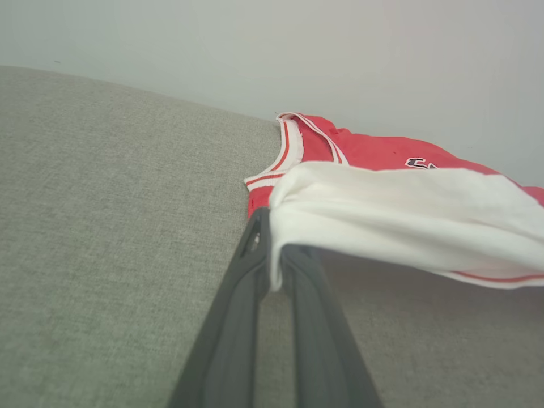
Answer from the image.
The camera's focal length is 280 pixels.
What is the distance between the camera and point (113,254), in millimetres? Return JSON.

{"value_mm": 154}

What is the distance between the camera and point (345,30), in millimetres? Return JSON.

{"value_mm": 392}

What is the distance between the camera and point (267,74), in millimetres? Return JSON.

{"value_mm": 443}

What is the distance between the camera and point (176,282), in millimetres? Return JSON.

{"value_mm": 150}

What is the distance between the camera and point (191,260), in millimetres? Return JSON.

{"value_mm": 161}

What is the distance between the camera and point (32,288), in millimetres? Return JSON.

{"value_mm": 133}

